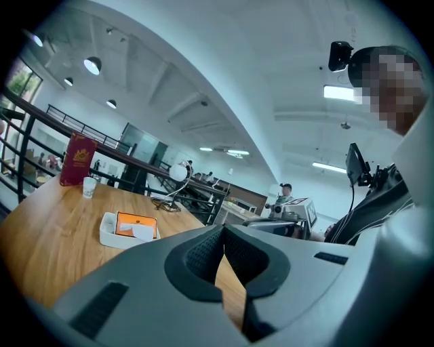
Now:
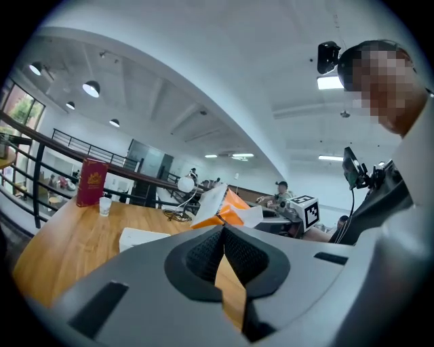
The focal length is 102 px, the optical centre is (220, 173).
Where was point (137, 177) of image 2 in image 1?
[128, 161]
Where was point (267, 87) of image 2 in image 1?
[273, 88]
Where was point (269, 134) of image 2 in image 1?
[268, 134]
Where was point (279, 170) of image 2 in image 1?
[272, 171]
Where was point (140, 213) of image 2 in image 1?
[127, 198]
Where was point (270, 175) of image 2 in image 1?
[264, 175]
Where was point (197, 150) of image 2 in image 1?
[193, 142]
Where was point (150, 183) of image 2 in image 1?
[140, 168]
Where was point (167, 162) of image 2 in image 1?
[161, 151]
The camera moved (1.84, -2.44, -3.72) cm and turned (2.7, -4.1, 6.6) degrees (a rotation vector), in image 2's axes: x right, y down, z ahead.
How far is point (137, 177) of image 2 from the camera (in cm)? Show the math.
In image 1: (128, 161)
Lens distortion: too large to triangulate
Depth by eye ≈ 81.3 cm
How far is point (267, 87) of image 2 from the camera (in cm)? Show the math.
In image 1: (273, 88)
Lens distortion: too large to triangulate
Depth by eye ≈ 197.9 cm
